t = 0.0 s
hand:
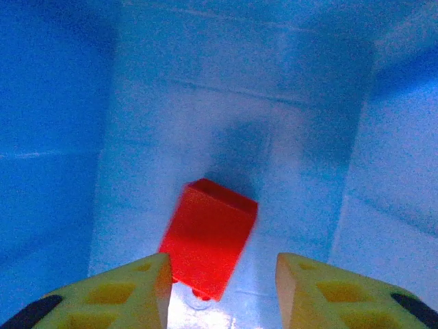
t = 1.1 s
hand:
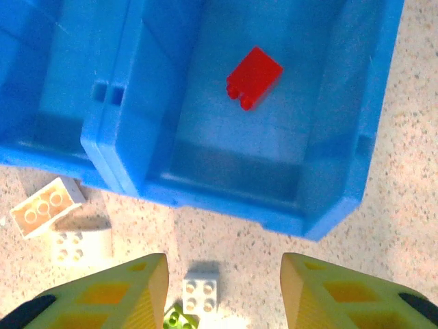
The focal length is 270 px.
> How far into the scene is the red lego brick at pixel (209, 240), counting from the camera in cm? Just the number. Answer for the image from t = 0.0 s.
10.8
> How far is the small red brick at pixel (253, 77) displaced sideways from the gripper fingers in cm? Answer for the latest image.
right: 2.6
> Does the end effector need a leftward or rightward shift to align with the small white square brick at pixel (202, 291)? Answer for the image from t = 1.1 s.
left
